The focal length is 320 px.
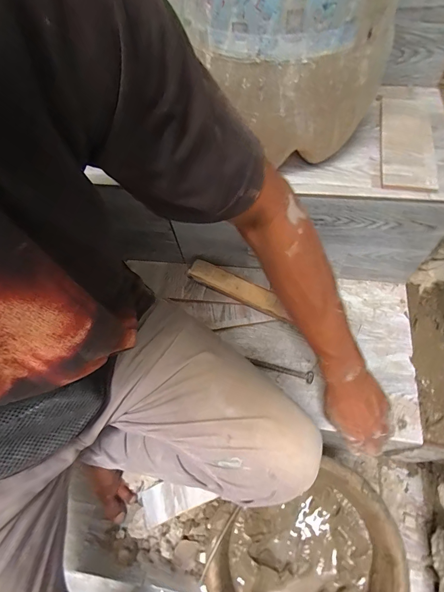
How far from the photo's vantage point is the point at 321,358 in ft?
1.233

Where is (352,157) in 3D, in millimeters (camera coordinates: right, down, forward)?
(182, -193, 445)

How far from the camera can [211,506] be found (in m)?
0.544

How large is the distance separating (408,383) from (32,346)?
0.494 metres

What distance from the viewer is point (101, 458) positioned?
493 millimetres

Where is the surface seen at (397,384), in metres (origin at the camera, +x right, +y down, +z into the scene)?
(0.267, 0.135, 0.475)

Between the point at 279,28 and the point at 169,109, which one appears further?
the point at 279,28

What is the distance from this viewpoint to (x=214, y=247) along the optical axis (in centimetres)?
53.8

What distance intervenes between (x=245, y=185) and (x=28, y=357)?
8.94 inches

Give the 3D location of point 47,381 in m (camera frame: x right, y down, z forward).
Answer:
(-0.151, 0.074, 0.276)

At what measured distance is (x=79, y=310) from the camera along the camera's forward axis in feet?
0.795

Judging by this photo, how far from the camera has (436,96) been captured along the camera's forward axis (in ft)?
1.651

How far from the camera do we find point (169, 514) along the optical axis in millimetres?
539

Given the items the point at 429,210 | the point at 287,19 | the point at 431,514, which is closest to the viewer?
the point at 287,19

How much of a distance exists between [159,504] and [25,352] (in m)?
0.445

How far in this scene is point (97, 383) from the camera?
1.251 ft

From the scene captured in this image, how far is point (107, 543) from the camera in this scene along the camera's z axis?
1.847ft

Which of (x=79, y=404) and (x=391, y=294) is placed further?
(x=391, y=294)

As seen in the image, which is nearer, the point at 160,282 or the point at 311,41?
the point at 311,41

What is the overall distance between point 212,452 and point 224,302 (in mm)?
257

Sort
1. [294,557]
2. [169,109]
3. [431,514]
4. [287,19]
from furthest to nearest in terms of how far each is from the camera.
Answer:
[431,514] → [294,557] → [287,19] → [169,109]

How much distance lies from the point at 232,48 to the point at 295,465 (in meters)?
0.432

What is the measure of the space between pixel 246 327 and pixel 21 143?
417 millimetres
